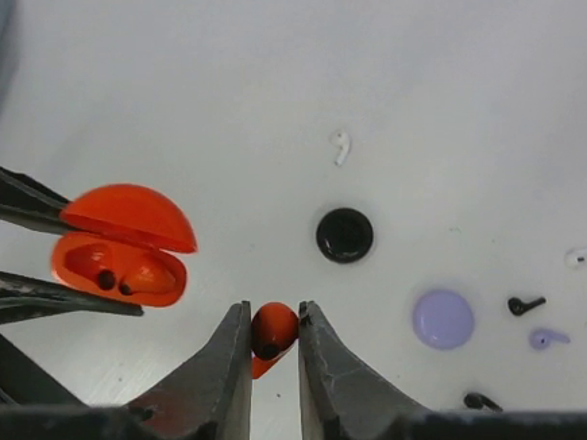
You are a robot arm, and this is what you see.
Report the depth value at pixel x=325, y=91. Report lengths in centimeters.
About 50.8 centimeters from the camera.

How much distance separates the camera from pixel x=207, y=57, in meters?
That's 0.521 meters.

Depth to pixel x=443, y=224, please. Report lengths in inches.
Somewhere near 18.4 inches.

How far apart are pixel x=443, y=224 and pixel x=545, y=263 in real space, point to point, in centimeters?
Approximately 9.3 centimeters.

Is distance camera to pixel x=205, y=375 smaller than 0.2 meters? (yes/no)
yes

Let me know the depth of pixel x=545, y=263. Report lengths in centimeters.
I'd estimate 45.5 centimeters.

